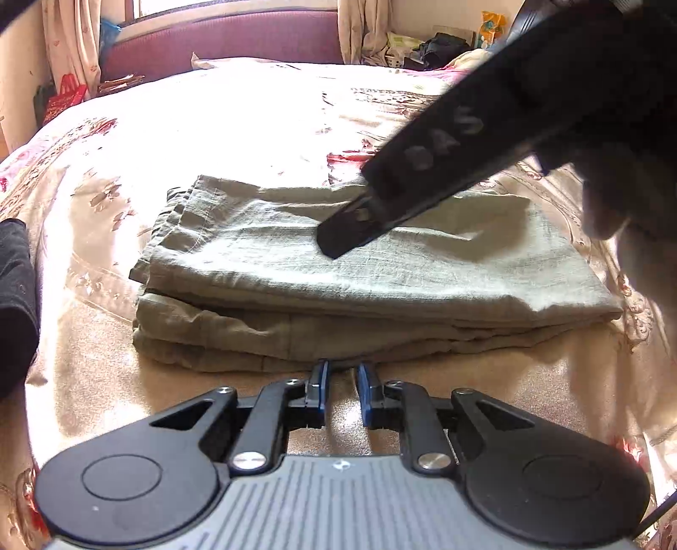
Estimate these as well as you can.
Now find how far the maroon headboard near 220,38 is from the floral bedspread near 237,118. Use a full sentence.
Measured point to point, the floral bedspread near 237,118 and the maroon headboard near 220,38 are 1.689 m apart.
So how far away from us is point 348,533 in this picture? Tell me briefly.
Looking through the camera, point 348,533 is about 0.042 m away.
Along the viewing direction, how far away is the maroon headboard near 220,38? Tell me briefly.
The maroon headboard near 220,38 sits 1.389 m from the camera.
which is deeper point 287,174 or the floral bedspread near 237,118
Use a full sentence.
Of the pair point 287,174 and the floral bedspread near 237,118, the one farther out is the floral bedspread near 237,118.
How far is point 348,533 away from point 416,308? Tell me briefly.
The straight-line distance between point 348,533 and point 416,308 is 0.132 m.
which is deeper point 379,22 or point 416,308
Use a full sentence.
As for point 379,22 and point 416,308, the farther away is point 379,22.
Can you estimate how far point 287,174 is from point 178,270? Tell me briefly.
The straight-line distance between point 178,270 and point 287,174 is 0.219 m.
